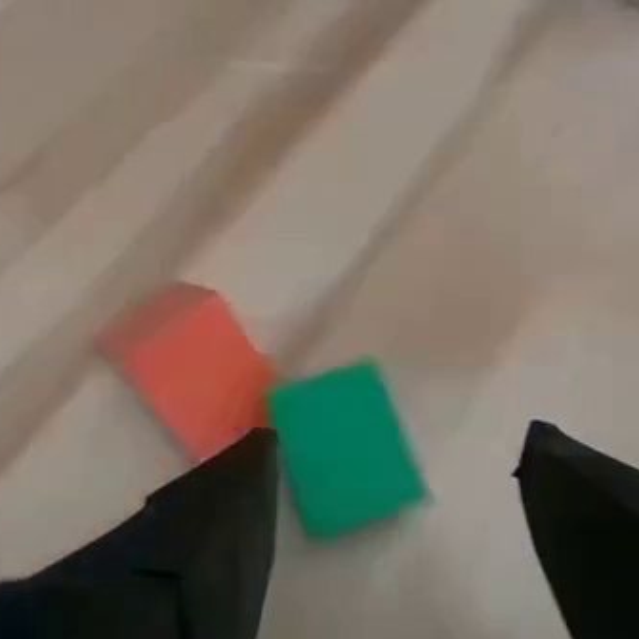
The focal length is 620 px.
Which horizontal direction does the red block at pixel (187, 363) take toward the green block at pixel (342, 453) in this image, right or left?
Answer: right
Which way in the image should the gripper move, vertically, to back off from the green block at pixel (342, 453)? Reply with up or down.
Answer: up
